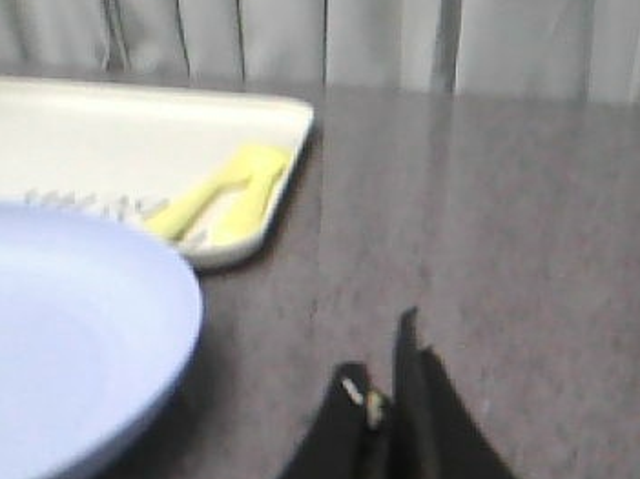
the spot at pixel [245, 456] vs the spot at pixel [205, 197] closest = spot at pixel [245, 456]
depth of the spot at pixel [442, 467] (meters) = 0.086
camera-to-spot at pixel [427, 376] distance (meters) = 0.107
